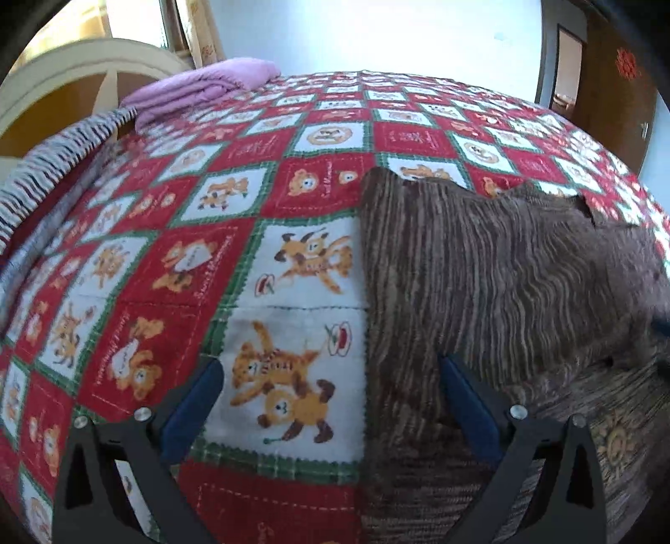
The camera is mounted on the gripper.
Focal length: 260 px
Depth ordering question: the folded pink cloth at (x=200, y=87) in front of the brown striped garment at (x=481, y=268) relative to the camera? No.
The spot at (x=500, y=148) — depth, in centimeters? 27.8 cm.
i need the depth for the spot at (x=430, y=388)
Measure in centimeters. 9.5 cm.
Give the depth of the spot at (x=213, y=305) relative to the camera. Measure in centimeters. 13.5 cm.
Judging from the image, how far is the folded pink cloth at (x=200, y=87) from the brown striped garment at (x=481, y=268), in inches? 34.0 in.
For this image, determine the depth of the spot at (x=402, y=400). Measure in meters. 0.093 m.
